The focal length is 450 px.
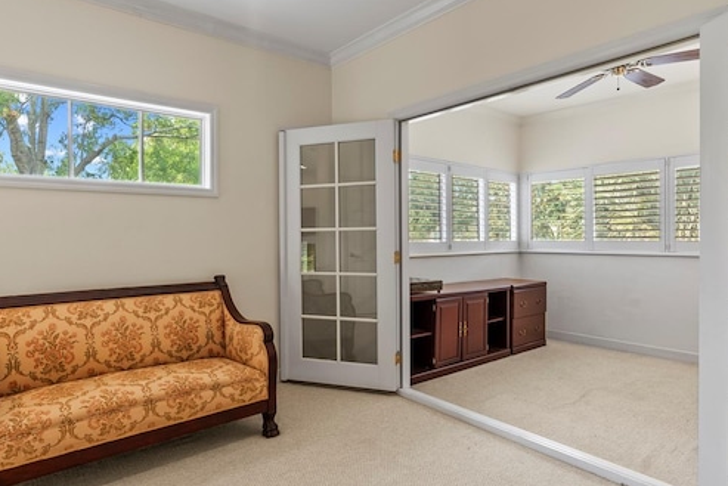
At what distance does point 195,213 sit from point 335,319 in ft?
4.52

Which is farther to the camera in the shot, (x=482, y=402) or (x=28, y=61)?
(x=482, y=402)

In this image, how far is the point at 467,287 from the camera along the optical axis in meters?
4.74

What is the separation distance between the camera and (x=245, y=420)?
2.95 meters

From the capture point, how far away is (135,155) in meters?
3.03

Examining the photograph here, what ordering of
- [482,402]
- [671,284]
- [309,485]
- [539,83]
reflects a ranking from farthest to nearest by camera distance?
[671,284] → [482,402] → [539,83] → [309,485]

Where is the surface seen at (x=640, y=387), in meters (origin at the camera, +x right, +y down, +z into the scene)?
(2.18, 1.15, 3.82)

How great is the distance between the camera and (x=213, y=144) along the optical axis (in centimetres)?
328

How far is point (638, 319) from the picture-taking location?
4964mm

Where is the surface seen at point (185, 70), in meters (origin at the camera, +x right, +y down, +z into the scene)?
(-1.31, -1.27, 3.16)

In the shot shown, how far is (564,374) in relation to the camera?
4.16 meters

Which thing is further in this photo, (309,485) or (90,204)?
(90,204)

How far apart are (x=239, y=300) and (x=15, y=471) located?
1803 mm

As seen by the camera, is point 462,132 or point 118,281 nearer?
point 118,281

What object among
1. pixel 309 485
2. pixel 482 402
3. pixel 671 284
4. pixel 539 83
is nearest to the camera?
pixel 309 485

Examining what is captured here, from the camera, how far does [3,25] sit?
2.42 m

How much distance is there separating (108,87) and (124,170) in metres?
0.55

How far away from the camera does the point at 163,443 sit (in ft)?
8.56

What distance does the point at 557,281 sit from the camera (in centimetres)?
562

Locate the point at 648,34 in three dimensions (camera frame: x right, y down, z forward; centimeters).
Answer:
(129, -95, 216)

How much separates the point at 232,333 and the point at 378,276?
1.18 m

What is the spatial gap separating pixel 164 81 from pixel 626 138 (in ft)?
15.6

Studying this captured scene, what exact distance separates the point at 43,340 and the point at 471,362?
348 centimetres
